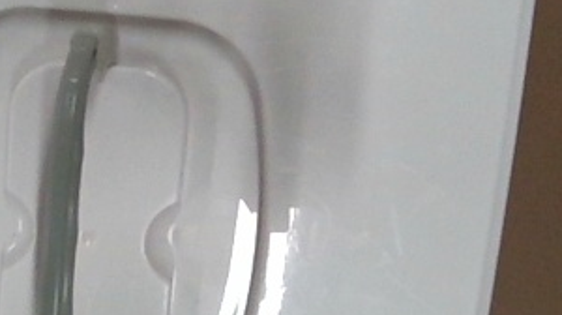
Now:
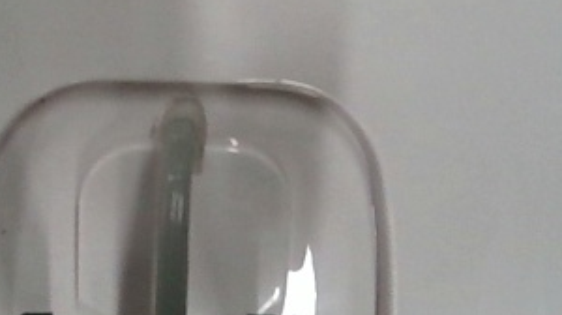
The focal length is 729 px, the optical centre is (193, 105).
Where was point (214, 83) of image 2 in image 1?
[128, 14]
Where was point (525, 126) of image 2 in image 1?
[388, 66]
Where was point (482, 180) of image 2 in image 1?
[350, 110]
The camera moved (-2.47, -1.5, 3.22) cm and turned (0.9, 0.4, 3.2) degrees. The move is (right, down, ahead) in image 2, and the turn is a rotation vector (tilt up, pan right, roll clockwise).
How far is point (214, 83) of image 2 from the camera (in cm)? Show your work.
Same point in image 1: (128, 14)
Lens distortion: small
With the camera's turn undone = (128, 14) rotated by (-0.9, -0.4, -3.2) degrees = (118, 29)
Disparity in x = 118 - 214 = -96 px
Pixels from centre = 118 - 193 = -75 px
Depth = (focal length · move right - pixels from centre · move ahead) / disparity = (729 · (-2.47) - (-75) · 3.22) / (-96) = (-1800.63 - (-241.5)) / (-96) = -1559.13 / (-96) = 16.2 cm
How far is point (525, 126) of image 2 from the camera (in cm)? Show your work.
Same point in image 1: (388, 66)
Lens distortion: small
With the camera's turn undone = (388, 66) rotated by (-0.9, -0.4, -3.2) degrees = (380, 67)
Disparity in x = 380 - 525 = -145 px
Pixels from centre = 380 - 193 = 187 px
Depth = (focal length · move right - pixels from centre · move ahead) / disparity = (729 · (-2.47) - 187 · 3.22) / (-145) = (-1800.63 - 602.14) / (-145) = -2402.77 / (-145) = 16.6 cm
